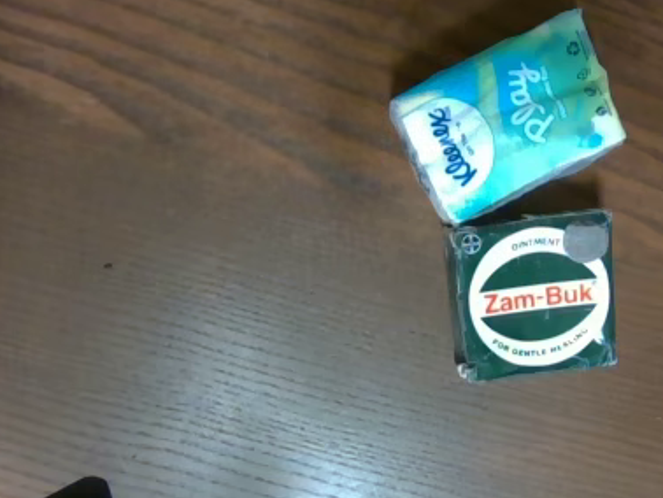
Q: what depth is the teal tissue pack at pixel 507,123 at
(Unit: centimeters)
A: 20.2cm
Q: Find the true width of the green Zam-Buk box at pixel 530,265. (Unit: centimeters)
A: 6.3cm
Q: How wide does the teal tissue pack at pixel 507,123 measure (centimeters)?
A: 5.0cm
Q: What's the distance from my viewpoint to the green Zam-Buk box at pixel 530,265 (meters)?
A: 0.222m
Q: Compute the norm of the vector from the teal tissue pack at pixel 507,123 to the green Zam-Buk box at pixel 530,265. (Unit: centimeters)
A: 5.4cm
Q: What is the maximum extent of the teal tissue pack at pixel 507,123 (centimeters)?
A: 7.6cm
